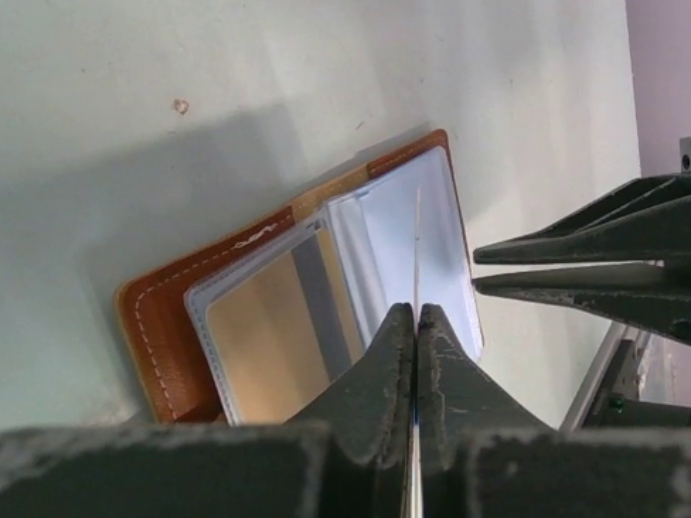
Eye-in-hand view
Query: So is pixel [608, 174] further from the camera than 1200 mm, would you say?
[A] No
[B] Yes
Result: [A]
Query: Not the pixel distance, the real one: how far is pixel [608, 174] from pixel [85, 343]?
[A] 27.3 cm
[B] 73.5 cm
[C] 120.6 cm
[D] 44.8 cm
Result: [D]
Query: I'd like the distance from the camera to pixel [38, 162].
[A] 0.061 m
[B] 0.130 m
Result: [B]
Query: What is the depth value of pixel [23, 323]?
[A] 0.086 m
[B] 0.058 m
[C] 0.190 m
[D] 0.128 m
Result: [D]
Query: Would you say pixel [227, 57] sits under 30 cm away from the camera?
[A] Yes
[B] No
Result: [A]
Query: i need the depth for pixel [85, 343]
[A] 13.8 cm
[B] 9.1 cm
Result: [A]
